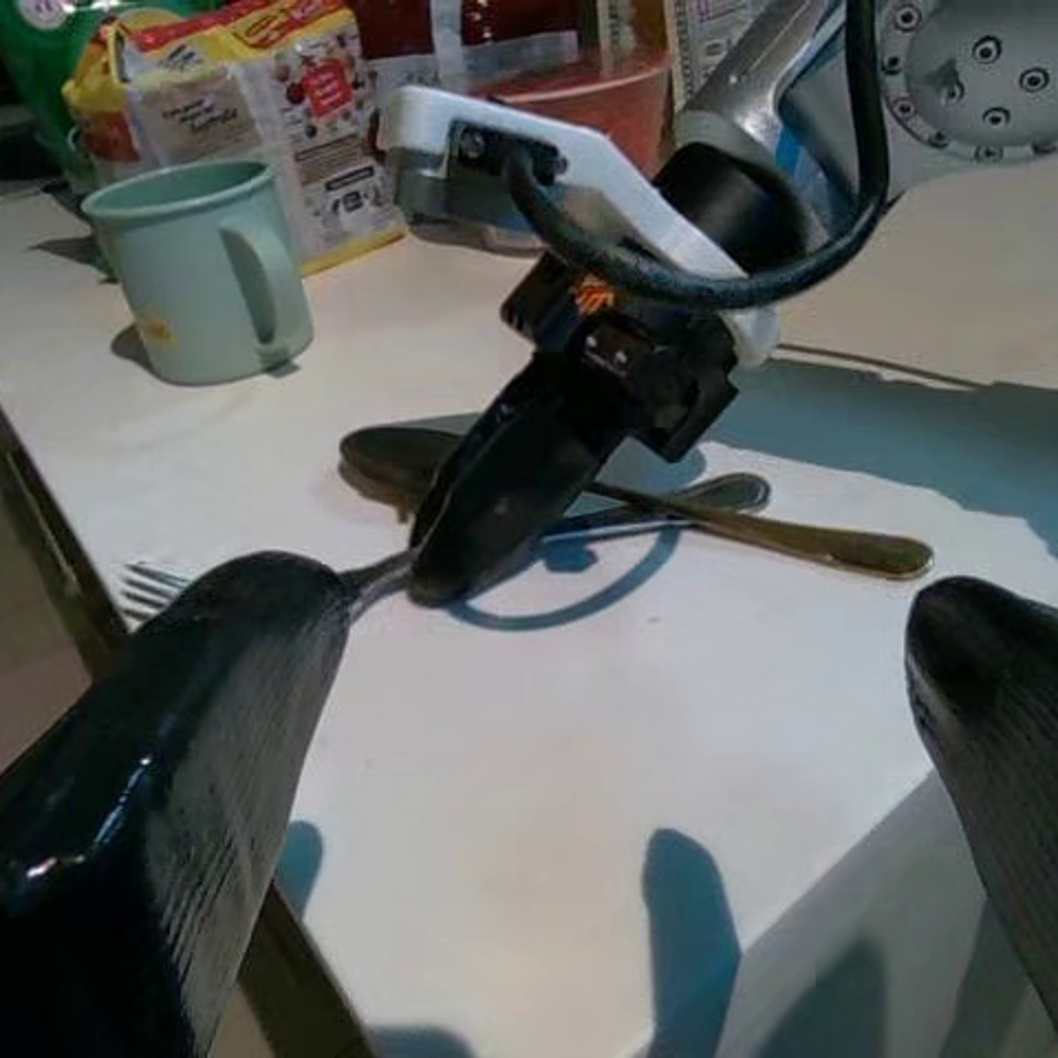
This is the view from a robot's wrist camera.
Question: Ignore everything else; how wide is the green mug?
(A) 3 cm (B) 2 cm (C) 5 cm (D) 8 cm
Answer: (D) 8 cm

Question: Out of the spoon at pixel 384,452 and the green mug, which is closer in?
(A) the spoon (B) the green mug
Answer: (A) the spoon

